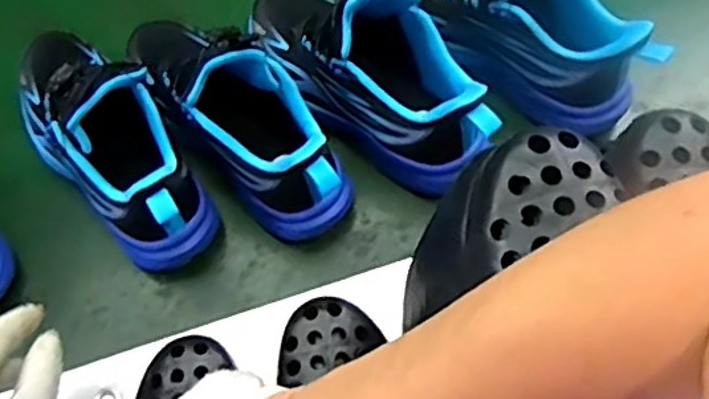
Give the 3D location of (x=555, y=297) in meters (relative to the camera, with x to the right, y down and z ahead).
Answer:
(0.068, 0.033, 0.257)

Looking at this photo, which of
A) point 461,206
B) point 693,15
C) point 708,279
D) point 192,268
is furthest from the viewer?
point 693,15

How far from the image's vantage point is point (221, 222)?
0.606 m

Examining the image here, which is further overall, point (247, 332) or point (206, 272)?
point (206, 272)

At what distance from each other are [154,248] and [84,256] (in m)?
0.084

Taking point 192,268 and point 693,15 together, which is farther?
point 693,15

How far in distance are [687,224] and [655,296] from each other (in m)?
0.025

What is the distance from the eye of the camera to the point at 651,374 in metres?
0.243

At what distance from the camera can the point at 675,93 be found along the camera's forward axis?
66.0 cm

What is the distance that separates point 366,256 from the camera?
598 mm

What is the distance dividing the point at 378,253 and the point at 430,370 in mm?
318

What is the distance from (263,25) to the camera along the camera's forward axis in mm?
656

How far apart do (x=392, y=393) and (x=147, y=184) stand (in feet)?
0.915

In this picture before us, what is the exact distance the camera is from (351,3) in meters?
0.524

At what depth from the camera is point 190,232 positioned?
570mm

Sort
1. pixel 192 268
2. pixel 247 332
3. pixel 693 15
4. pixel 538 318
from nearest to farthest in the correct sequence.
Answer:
1. pixel 538 318
2. pixel 247 332
3. pixel 192 268
4. pixel 693 15

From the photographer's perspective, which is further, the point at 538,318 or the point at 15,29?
the point at 15,29

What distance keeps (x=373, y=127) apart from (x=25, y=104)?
30.7 centimetres

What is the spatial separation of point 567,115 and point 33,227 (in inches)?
17.95

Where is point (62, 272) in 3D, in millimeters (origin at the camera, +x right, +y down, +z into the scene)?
(-236, 59, 594)

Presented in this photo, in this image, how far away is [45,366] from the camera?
0.421 metres

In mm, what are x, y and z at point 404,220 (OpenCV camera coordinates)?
(41, 17, 612)

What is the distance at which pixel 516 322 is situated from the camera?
0.264 m
